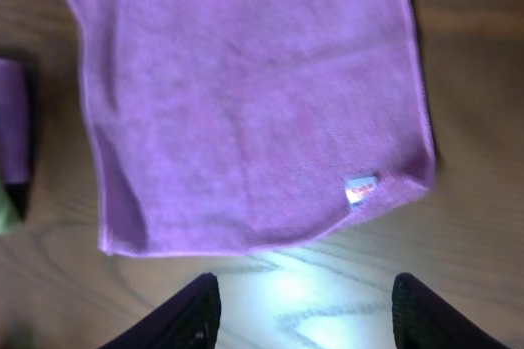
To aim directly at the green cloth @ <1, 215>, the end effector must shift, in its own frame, down.
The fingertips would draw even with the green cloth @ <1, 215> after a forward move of 217 mm.
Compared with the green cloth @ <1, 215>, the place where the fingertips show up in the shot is lower.
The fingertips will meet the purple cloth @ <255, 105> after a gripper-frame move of 39 mm to the left, 16 mm up and 189 mm forward.
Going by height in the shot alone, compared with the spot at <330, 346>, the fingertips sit higher.
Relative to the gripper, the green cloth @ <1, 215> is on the left.
